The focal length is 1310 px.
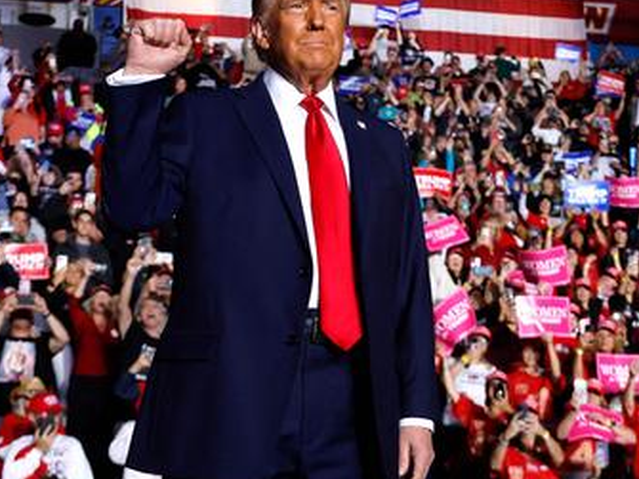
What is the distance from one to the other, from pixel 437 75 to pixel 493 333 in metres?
4.77

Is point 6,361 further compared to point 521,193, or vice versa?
point 521,193

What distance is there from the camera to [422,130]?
10230 millimetres

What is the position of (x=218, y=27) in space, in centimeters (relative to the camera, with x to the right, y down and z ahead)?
(-105, -220, 1371)

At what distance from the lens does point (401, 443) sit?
193 cm

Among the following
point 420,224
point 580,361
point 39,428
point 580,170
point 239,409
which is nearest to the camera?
point 239,409

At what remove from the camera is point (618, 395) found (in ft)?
23.3

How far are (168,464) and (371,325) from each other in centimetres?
33

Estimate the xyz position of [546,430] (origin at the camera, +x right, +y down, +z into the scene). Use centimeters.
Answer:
(113, 95, 647)

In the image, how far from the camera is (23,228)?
7939mm

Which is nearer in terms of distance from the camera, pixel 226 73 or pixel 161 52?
pixel 161 52

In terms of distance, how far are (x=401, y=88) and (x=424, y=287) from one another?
9.34 m

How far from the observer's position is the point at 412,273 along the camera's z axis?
2.00m

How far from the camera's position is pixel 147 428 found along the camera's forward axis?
181 centimetres

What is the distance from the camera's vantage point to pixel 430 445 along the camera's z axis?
1935 millimetres

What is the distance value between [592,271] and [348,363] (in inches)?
277

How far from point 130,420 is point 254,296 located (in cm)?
435

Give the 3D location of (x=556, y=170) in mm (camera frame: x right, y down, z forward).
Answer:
(1874, -544, 10379)

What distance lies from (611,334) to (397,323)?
5662mm

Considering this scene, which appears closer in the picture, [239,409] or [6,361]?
[239,409]

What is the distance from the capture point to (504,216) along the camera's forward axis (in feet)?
28.9

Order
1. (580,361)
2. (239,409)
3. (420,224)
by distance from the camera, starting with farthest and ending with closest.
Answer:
1. (580,361)
2. (420,224)
3. (239,409)

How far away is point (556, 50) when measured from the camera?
50.4 ft
